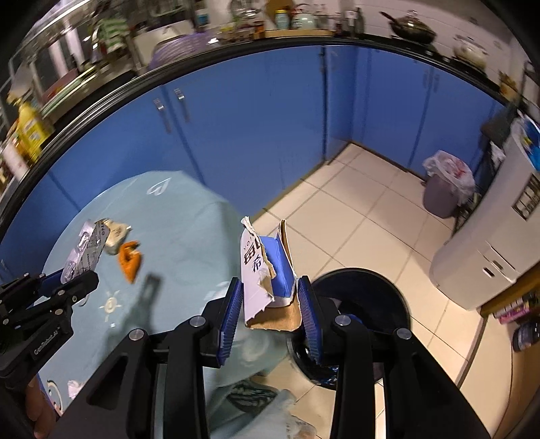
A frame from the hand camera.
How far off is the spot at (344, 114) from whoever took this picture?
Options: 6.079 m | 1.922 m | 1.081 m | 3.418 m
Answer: 1.081 m
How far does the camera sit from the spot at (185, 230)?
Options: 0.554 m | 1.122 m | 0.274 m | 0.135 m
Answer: 0.274 m
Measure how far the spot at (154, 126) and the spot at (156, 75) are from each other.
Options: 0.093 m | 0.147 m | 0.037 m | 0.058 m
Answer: 0.147 m
